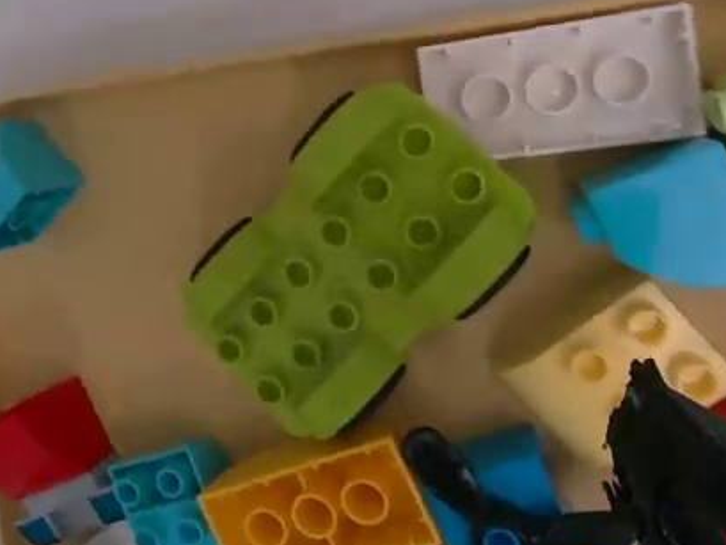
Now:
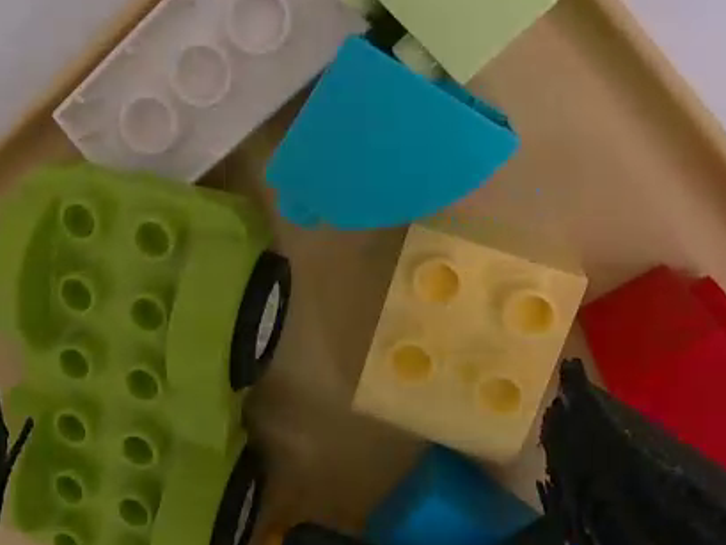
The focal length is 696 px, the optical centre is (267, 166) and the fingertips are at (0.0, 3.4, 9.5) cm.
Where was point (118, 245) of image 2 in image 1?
[434, 174]
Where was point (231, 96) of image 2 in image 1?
[567, 117]
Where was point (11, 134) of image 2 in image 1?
[364, 43]
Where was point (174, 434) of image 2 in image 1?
[366, 321]
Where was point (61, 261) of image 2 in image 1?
[378, 160]
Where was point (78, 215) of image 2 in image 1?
[417, 137]
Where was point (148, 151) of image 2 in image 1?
[470, 114]
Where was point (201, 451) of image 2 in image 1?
[380, 344]
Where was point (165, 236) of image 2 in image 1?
[478, 191]
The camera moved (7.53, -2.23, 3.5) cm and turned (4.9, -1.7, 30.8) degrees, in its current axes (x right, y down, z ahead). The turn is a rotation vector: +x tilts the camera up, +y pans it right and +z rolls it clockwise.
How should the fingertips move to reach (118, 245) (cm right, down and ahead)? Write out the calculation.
In image 1: (434, 174)
Lens distortion: small
With the camera's turn undone = (434, 174) rotated by (-4.9, 1.7, -30.8) degrees = (451, 138)
Shift in x = 451 - 118 = 333 px
Pixels from centre = 451 - 267 = 184 px
Depth = (focal length * move right - pixels from centre * move ahead) / shift = (696 * 7.53 - 184 * 3.5) / 333 = (5240.88 - 644) / 333 = 4596.88 / 333 = 13.8 cm
Right of the camera = (x - centre x) * depth / focal length = (118 - 267) * 13.8 / 696 = -3.0 cm
Down from the camera = (y - centre y) * depth / focal length = (245 - 166) * 13.8 / 696 = 1.6 cm
Offset = (right, down, depth) - fingertips = (-3.0, 1.6, 13.8) - (0.0, 3.4, 9.5) = (-3.0, -1.8, 4.3) cm
Between the fingers? no
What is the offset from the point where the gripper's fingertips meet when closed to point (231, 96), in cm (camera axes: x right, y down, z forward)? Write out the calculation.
In image 1: (567, 117)
Lens distortion: small
With the camera's turn undone = (567, 117) rotated by (-4.9, 1.7, -30.8) degrees = (535, 21)
Shift in x = 535 - 231 = 304 px
Pixels from centre = 535 - 267 = 268 px
Depth = (focal length * move right - pixels from centre * move ahead) / shift = (696 * 7.53 - 268 * 3.5) / 304 = (5240.88 - 938) / 304 = 4302.88 / 304 = 14.2 cm
Right of the camera = (x - centre x) * depth / focal length = (231 - 267) * 14.2 / 696 = -0.7 cm
Down from the camera = (y - centre y) * depth / focal length = (96 - 166) * 14.2 / 696 = -1.4 cm
Offset = (right, down, depth) - fingertips = (-0.7, -1.4, 14.2) - (0.0, 3.4, 9.5) = (-0.7, -4.8, 4.7) cm
Between the fingers? no
